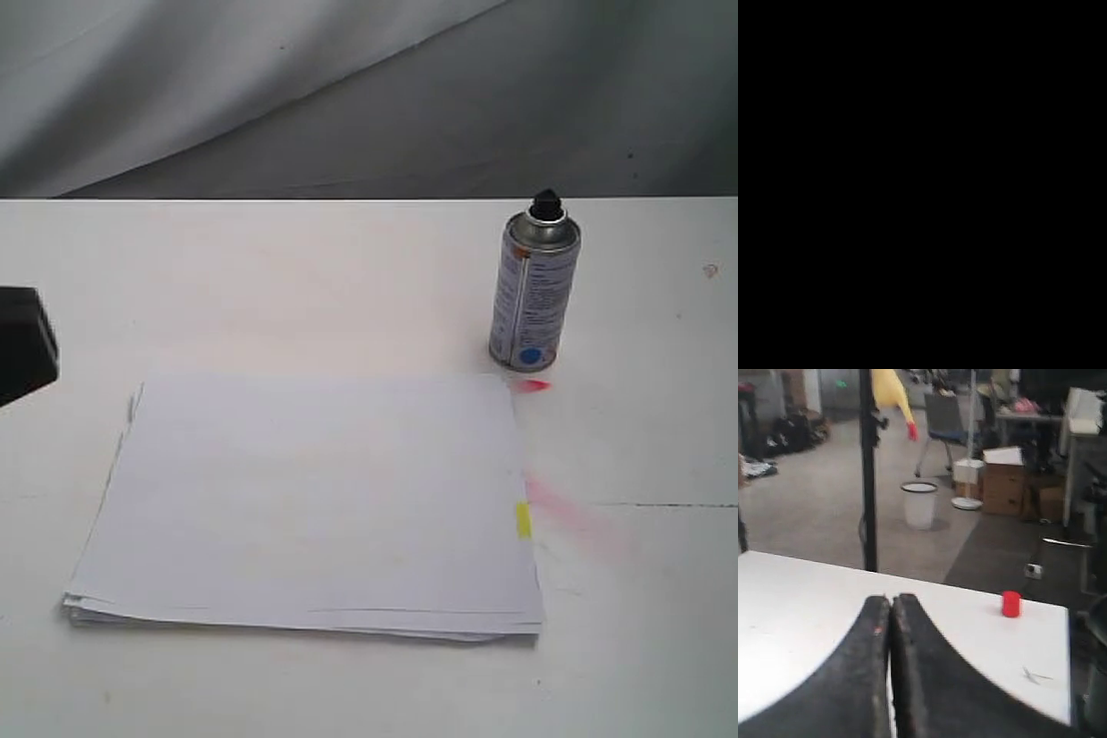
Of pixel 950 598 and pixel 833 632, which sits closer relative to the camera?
pixel 833 632

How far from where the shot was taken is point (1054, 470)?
11.402ft

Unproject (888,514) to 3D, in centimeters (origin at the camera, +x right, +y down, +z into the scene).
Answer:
(-26.4, -30.6, 340.0)

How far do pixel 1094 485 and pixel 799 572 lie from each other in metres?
2.636

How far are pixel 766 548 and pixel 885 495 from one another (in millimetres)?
1354

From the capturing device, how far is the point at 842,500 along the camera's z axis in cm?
363.6

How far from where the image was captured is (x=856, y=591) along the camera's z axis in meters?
0.849

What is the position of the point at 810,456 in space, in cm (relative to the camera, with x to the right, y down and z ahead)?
(-128.9, -111.5, 495.1)

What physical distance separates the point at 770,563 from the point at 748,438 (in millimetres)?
3617

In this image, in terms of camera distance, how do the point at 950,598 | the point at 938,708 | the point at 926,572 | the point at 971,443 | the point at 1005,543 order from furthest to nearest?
the point at 971,443
the point at 1005,543
the point at 926,572
the point at 950,598
the point at 938,708

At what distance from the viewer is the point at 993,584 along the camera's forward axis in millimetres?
2464

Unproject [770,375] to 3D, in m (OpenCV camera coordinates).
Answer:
(-1.489, -1.745, 4.150)

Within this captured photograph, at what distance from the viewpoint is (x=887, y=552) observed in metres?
2.769

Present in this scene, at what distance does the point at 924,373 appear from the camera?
357.7 cm

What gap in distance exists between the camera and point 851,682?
74 millimetres

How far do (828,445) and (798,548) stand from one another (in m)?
2.663

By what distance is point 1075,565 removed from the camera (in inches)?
108.52

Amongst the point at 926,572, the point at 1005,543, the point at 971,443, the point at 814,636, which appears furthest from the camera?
the point at 971,443

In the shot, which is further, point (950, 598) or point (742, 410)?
point (742, 410)

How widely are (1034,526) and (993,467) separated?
54.0 centimetres

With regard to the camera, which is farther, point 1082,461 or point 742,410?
point 742,410

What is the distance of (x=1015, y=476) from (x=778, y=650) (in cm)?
292.0

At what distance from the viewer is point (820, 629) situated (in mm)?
733
